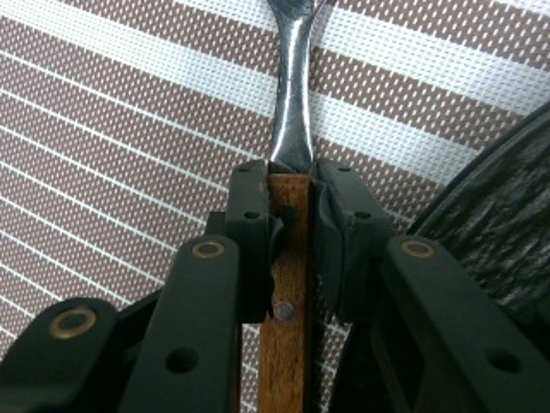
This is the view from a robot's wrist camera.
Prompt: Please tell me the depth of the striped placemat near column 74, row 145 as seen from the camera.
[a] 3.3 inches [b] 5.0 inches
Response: b

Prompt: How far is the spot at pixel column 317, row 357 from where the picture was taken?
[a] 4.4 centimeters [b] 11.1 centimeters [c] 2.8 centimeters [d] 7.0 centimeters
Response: b

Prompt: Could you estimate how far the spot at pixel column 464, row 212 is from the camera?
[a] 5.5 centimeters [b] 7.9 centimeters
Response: b

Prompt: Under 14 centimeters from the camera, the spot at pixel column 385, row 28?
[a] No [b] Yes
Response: b

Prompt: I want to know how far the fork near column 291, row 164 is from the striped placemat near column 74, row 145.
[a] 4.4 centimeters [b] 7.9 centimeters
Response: b

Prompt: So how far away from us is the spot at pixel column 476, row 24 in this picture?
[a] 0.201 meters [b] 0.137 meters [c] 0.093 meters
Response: c

